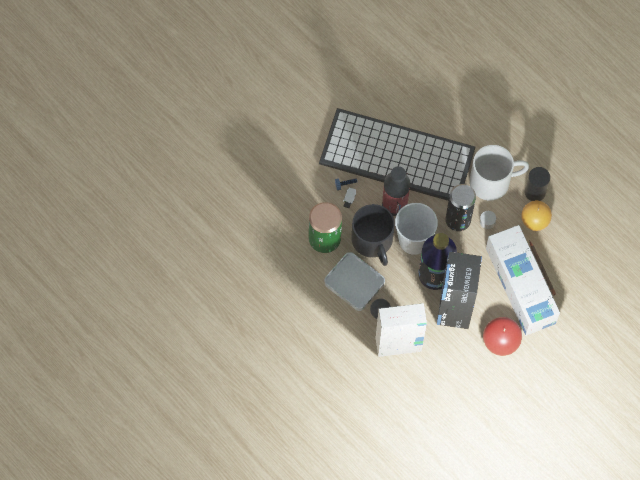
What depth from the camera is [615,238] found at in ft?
13.619

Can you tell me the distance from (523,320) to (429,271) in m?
0.214

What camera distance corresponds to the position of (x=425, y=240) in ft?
13.238

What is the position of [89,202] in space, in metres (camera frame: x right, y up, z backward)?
(-0.475, 0.077, -4.170)

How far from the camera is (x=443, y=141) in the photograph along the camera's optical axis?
13.803 feet

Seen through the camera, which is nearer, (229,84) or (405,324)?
(405,324)

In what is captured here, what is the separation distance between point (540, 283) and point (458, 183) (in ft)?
0.948

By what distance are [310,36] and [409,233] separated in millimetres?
495

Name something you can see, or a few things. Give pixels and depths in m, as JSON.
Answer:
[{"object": "cup", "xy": [415, 226], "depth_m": 4.144}, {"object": "can", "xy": [325, 227], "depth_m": 4.023}]

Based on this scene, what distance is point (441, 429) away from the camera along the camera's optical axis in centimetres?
400.2

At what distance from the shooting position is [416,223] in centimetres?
413.2

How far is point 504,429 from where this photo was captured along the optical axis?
4003mm

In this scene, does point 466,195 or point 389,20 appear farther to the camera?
point 389,20

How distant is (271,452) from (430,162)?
69.6 cm

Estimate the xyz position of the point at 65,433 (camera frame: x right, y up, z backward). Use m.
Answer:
(-0.502, -0.382, -3.993)

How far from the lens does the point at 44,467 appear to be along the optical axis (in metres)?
3.968

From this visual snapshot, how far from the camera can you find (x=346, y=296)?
13.443 ft
